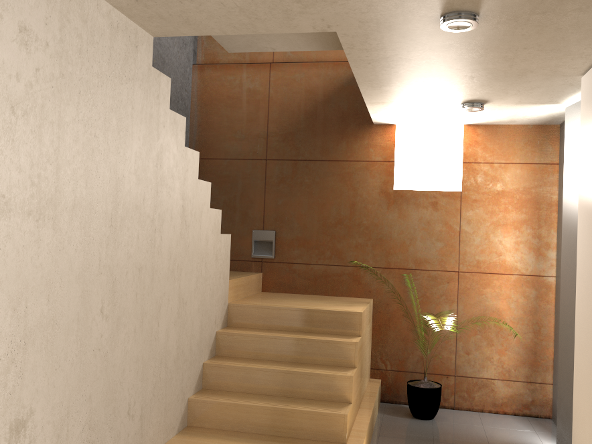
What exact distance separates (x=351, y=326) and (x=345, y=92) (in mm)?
2259

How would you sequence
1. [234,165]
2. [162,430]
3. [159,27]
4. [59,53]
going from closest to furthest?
[59,53] < [159,27] < [162,430] < [234,165]

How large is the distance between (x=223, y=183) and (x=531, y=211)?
2.82 metres

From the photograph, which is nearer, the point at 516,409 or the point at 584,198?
the point at 584,198

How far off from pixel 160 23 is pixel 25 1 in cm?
89

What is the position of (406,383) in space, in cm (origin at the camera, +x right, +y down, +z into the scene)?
(99, 144, 533)

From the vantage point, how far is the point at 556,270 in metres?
5.06

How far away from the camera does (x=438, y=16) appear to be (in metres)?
2.74

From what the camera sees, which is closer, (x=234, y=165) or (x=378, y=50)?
(x=378, y=50)

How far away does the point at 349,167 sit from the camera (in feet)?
18.0

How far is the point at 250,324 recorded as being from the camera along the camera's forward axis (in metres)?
4.61

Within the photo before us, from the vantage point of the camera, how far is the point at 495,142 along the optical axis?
5.23 m

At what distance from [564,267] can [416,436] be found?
166 centimetres

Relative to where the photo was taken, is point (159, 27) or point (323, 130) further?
point (323, 130)

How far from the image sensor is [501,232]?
5.20 metres

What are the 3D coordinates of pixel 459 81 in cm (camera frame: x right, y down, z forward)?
(106, -92, 386)

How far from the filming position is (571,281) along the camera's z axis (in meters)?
4.15

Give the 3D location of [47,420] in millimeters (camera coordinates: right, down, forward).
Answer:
(-1007, 802, 2416)

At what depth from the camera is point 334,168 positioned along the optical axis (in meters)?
5.52

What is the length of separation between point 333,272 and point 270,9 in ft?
10.3

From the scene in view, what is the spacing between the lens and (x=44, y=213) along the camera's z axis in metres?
2.34

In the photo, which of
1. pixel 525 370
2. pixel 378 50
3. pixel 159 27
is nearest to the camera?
pixel 159 27

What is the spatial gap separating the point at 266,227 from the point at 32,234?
3.44 metres
